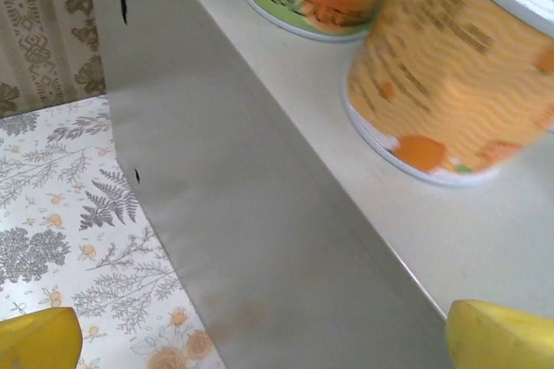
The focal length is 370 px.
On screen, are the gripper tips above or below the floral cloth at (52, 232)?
The gripper tips appear below the floral cloth at (52, 232) in the shot.
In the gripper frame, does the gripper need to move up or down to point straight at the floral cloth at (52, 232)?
Move down.
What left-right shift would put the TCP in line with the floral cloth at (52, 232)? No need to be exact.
25 centimetres to the left.
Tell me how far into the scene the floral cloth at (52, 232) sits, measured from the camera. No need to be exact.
Close to 44 centimetres.
